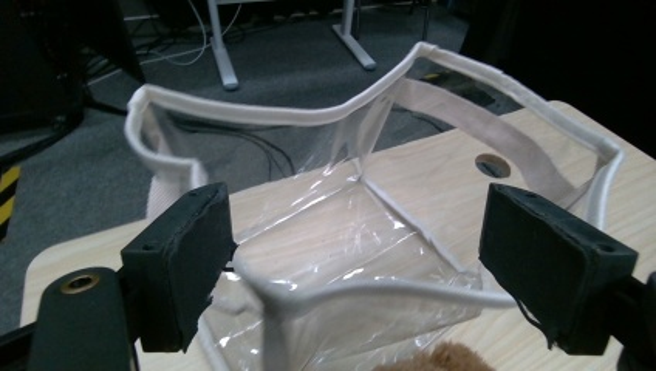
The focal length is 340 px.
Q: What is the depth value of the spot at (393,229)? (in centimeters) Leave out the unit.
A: 38.6
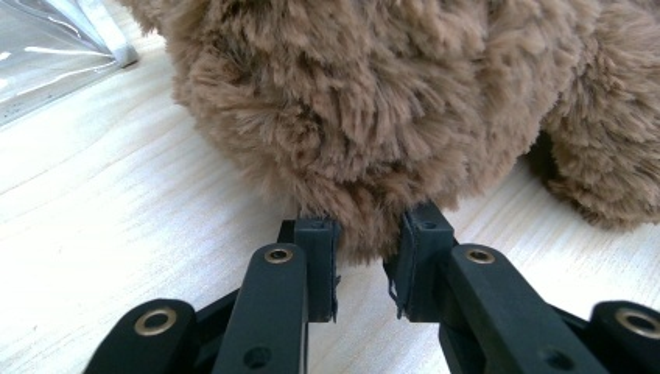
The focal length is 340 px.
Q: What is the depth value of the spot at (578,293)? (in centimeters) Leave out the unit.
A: 14.5
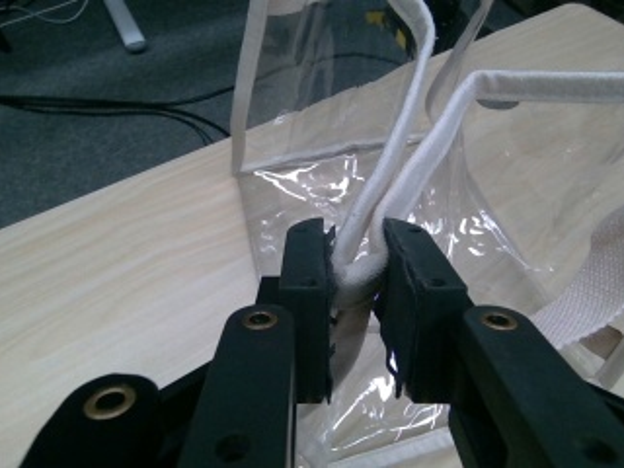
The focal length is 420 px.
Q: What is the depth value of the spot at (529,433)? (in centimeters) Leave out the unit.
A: 5.0
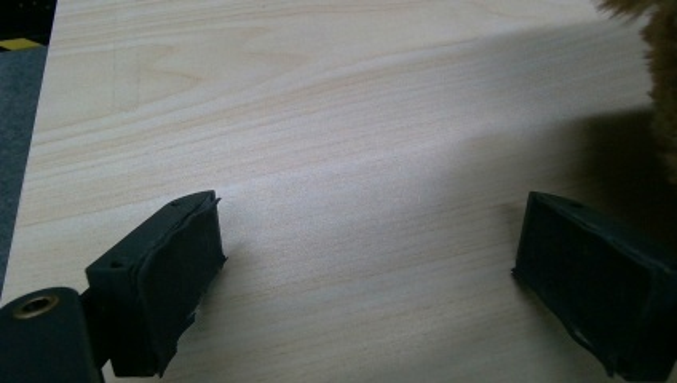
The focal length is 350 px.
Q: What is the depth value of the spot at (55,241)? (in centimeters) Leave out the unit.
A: 11.2
